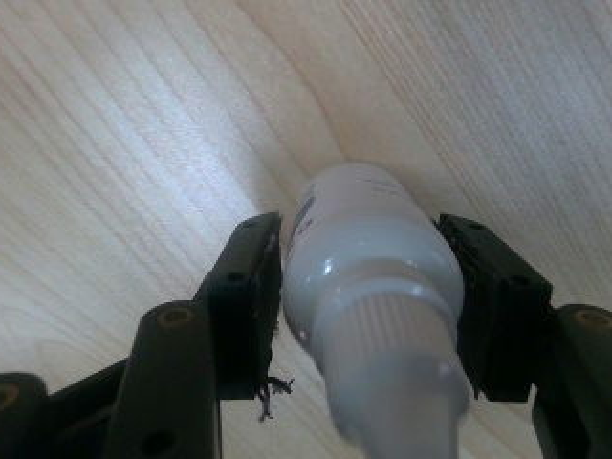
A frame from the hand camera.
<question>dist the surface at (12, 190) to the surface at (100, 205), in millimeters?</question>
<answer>24</answer>
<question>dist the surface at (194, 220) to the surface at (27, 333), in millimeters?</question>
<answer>67</answer>
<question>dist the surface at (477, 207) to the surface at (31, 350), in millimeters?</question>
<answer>143</answer>
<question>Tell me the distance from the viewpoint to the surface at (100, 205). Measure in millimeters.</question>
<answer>116</answer>
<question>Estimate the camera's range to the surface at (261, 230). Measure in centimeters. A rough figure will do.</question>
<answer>9</answer>
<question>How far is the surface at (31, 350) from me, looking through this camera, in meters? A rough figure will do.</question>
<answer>0.13</answer>
